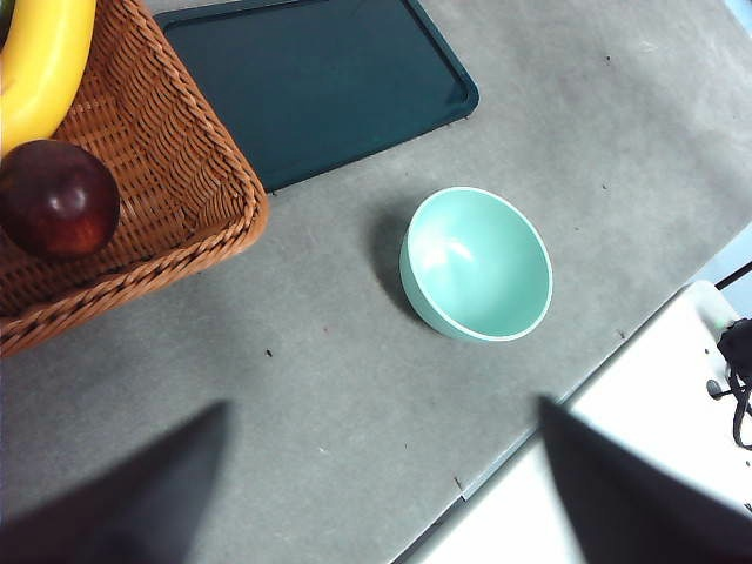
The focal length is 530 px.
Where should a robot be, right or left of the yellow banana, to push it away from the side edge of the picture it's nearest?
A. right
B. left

B

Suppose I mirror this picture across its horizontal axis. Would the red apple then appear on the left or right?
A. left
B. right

A

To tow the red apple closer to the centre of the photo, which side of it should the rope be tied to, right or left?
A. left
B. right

B

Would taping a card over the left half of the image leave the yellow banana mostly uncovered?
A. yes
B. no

B

